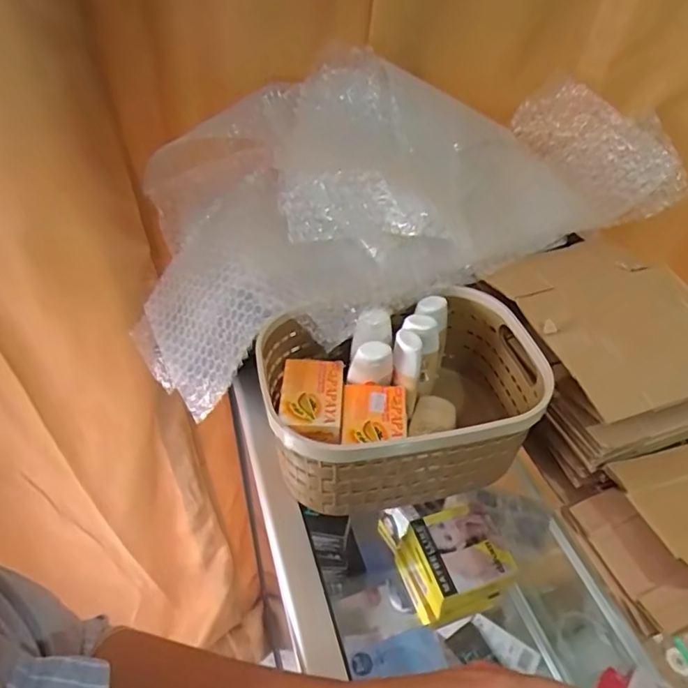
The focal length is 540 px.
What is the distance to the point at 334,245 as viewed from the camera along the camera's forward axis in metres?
0.49

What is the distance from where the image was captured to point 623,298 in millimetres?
466

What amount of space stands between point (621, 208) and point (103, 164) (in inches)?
19.92

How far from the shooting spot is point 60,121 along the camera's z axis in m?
0.47

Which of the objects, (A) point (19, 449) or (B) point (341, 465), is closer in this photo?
(B) point (341, 465)

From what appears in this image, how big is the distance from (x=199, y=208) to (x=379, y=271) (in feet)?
0.67

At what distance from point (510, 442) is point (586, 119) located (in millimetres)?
356

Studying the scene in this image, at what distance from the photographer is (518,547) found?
0.64m

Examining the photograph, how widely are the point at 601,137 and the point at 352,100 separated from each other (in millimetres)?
253

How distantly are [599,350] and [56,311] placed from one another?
523 millimetres

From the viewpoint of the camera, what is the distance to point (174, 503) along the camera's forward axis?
37.35 inches

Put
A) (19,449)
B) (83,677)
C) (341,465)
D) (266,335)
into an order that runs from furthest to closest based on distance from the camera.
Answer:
1. (19,449)
2. (266,335)
3. (341,465)
4. (83,677)

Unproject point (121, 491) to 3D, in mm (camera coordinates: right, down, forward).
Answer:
(-324, 215, 791)

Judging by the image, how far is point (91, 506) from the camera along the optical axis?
0.78 metres

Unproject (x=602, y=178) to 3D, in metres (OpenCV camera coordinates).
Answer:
(0.267, -0.170, 0.561)

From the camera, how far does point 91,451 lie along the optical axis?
0.71 meters

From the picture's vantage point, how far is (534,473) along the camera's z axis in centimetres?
70.0

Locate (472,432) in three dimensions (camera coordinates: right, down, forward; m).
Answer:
(0.088, 0.061, 0.373)

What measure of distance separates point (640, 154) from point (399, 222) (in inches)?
9.96

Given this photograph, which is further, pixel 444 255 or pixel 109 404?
pixel 109 404

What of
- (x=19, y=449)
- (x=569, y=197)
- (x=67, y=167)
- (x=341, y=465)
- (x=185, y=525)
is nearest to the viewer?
(x=341, y=465)

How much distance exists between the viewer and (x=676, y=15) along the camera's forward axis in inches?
20.52

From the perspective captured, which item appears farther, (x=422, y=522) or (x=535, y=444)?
(x=422, y=522)
